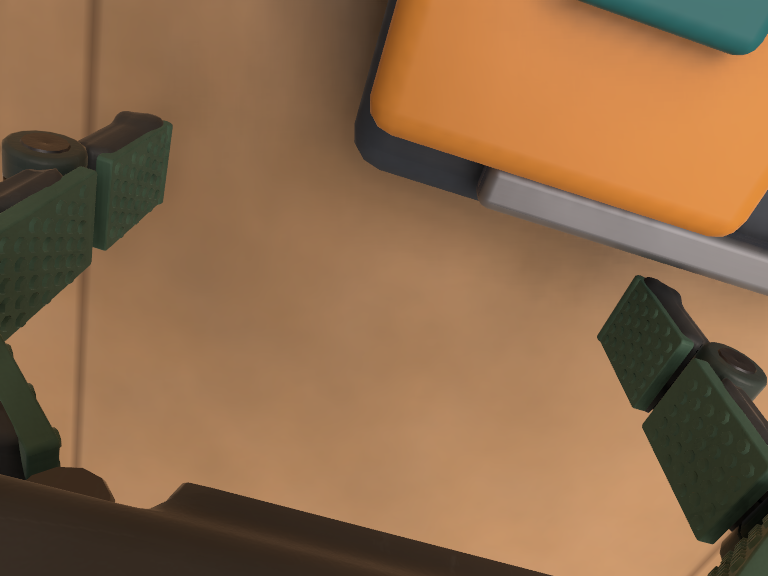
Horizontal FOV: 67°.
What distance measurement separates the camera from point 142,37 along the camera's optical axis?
0.612 feet

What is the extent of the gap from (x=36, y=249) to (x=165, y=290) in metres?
0.131

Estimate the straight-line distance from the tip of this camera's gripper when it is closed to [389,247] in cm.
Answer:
4.9

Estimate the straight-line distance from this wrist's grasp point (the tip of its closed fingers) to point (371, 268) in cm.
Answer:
5.5

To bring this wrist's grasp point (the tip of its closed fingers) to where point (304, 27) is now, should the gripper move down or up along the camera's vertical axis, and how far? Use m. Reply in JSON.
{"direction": "up", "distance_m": 0.068}

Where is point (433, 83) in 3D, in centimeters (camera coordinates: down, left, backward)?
(-3.6, -0.9, -10.2)

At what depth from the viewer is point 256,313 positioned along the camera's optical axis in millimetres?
237

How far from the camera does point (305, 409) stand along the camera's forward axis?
10.31 inches

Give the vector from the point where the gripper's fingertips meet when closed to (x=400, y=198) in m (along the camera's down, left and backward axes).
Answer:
(-0.018, -0.001, -0.039)

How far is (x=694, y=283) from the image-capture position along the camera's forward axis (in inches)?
8.59

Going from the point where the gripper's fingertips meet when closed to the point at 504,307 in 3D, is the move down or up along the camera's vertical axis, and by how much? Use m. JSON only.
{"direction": "down", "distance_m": 0.023}

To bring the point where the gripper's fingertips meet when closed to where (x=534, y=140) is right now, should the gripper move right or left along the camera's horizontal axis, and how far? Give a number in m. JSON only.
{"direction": "right", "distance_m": 0.023}

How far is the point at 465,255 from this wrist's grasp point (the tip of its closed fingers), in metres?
0.055

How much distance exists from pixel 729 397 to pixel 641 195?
0.169ft

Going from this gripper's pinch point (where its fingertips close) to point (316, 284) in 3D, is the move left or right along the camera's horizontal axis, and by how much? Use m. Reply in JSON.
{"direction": "left", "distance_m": 0.032}

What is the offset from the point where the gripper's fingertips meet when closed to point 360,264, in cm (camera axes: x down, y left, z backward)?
(0.6, 1.4, -5.3)

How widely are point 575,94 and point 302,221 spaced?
13.1 cm

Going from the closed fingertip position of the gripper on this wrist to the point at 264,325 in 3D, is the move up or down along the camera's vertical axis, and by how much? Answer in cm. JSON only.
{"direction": "down", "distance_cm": 3.1}

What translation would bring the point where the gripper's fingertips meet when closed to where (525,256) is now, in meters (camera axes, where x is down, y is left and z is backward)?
(0.003, -0.048, -0.047)

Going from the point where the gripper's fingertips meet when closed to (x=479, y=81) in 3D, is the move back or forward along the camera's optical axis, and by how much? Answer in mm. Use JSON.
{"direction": "back", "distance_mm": 68}
